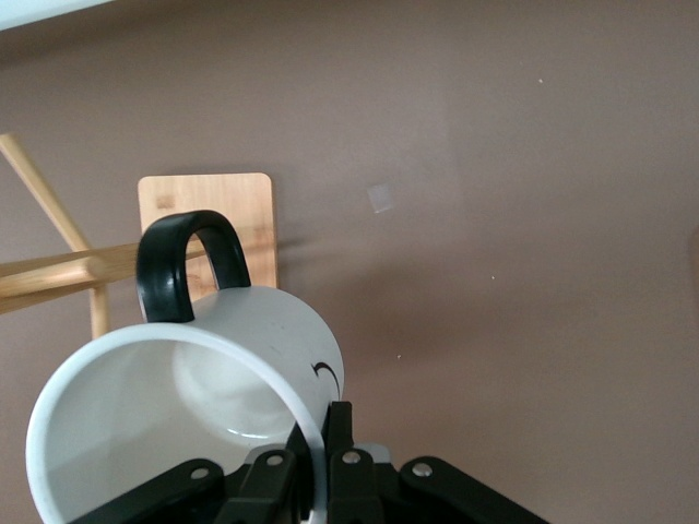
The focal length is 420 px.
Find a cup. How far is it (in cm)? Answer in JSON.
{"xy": [212, 381], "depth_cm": 18.8}
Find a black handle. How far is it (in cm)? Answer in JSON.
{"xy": [161, 259], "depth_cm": 12.1}
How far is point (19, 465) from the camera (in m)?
0.575
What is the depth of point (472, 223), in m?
0.488
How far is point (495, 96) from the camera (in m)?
0.466
